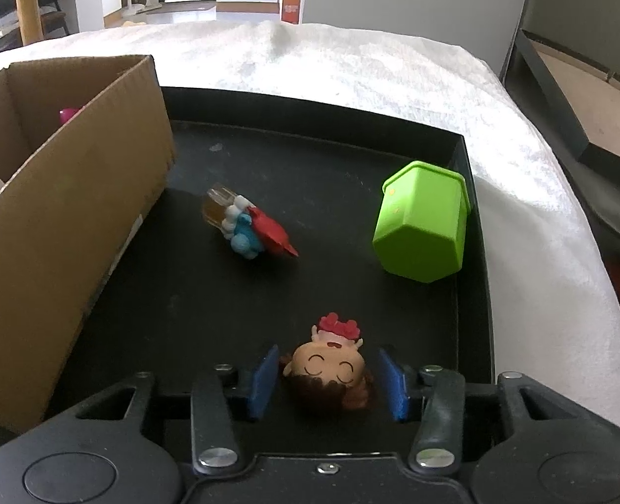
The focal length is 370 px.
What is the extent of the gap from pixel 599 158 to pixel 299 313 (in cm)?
44.3

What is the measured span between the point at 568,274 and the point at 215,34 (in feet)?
1.998

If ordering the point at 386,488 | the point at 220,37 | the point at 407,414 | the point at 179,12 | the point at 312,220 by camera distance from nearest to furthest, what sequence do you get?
the point at 386,488, the point at 407,414, the point at 312,220, the point at 220,37, the point at 179,12

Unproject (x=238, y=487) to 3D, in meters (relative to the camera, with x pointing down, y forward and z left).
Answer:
(0.037, 0.049, 0.012)

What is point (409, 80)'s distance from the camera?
42.5cm

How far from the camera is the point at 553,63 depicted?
488mm

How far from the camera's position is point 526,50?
51.7cm

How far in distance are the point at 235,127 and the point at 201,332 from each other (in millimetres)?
192

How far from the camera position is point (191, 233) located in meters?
0.223

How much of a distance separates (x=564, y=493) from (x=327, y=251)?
0.620 ft

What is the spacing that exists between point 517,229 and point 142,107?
0.876 feet

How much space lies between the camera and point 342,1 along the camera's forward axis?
4.166 feet

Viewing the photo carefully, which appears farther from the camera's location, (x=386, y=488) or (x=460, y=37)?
(x=460, y=37)

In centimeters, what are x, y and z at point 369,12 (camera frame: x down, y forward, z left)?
(-100.8, 129.8, -23.6)

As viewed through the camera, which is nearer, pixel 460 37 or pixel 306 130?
pixel 306 130

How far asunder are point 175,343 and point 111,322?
0.134 feet

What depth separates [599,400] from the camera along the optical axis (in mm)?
159

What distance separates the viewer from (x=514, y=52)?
1.867 ft

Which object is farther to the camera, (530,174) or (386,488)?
(530,174)

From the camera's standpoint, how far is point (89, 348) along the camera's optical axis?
0.544 feet

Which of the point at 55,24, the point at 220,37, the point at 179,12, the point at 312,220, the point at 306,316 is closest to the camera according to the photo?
the point at 306,316

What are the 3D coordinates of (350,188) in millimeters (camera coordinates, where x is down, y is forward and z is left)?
(-46, 261, -29)

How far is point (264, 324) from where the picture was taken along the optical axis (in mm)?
186
